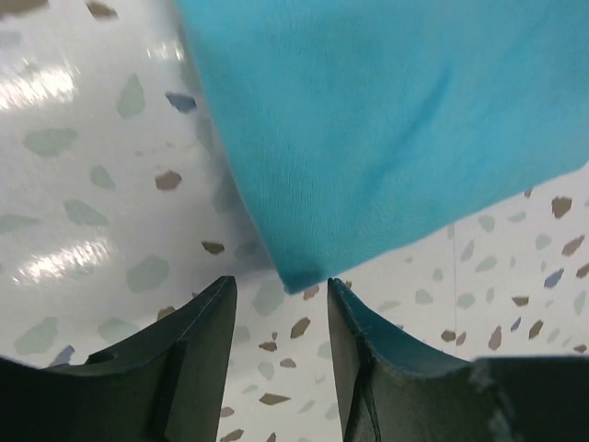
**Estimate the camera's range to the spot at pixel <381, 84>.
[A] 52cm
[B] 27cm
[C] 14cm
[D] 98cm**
[C]

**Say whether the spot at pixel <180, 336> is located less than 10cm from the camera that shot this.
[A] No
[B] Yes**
[B]

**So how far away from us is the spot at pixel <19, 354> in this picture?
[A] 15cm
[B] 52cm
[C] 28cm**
[A]

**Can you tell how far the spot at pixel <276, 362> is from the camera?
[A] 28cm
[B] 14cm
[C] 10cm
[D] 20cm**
[D]

